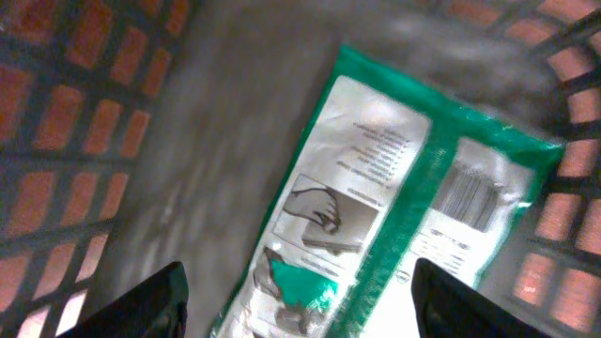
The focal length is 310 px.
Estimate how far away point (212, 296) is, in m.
0.19
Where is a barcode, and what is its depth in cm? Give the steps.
Position in the image: (466, 201)
Edges: (443, 185), (494, 210)
Apparent size = sqrt((494 - 443)^2 + (210 - 185)^2) = 57 px
Actual size: about 3.4 cm
Distance from the camera = focal length * actual size / apparent size = 310 * 3.4 / 57 = 18.5 cm
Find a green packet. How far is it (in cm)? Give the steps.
Position in the image: (416, 175)
Edges: (279, 190), (477, 283)
Apparent size = sqrt((477 - 279)^2 + (283 - 190)^2) = 219 px
Actual size: about 12.9 cm
Distance from the camera = focal length * actual size / apparent size = 310 * 12.9 / 219 = 18.3 cm
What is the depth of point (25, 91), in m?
0.10
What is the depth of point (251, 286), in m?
0.18
